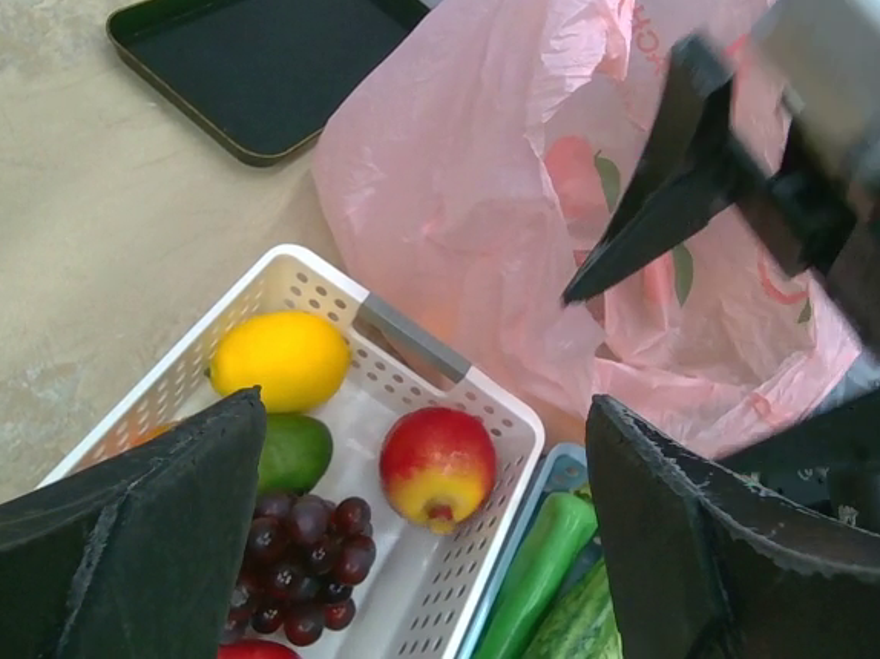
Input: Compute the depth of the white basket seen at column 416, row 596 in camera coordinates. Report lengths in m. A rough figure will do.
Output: 0.41
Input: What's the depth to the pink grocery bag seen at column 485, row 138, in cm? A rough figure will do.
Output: 31
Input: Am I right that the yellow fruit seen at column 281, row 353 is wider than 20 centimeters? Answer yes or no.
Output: no
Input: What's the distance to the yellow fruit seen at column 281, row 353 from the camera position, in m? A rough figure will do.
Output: 0.39
